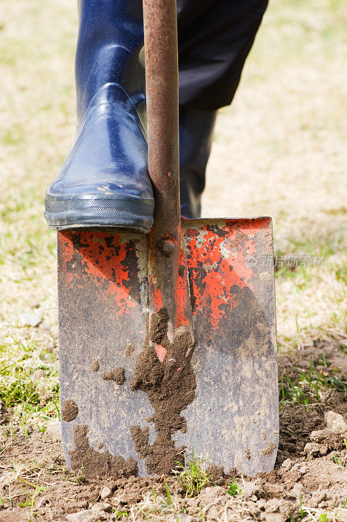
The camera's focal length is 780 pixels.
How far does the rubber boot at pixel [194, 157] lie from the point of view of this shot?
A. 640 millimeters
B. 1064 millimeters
B. 1064 millimeters

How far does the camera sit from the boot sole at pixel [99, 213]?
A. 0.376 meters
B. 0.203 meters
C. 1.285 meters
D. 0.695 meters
D. 0.695 meters

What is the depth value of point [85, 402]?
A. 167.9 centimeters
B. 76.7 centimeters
B. 76.7 centimeters

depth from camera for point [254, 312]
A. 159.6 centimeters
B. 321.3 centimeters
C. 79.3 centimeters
C. 79.3 centimeters

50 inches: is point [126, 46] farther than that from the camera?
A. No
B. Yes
A. No

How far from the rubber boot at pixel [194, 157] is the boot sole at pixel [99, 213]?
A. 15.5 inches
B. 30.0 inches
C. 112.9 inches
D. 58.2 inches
A. 15.5 inches

